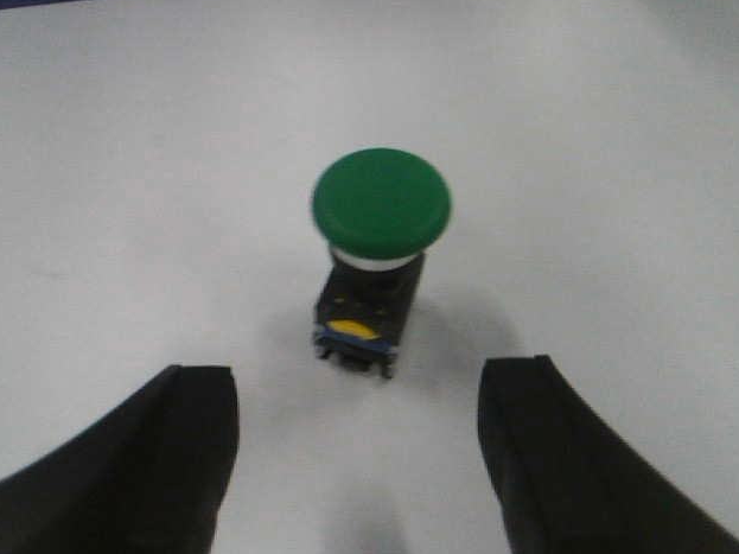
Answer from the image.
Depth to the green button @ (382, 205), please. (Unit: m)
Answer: 0.155 m
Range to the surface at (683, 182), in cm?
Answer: 26.3 cm
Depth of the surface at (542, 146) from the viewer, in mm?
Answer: 275 mm
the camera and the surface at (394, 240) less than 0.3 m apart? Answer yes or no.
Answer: yes
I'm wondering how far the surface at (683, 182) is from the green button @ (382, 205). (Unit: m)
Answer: 0.176 m
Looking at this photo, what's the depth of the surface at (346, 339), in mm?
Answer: 187 mm
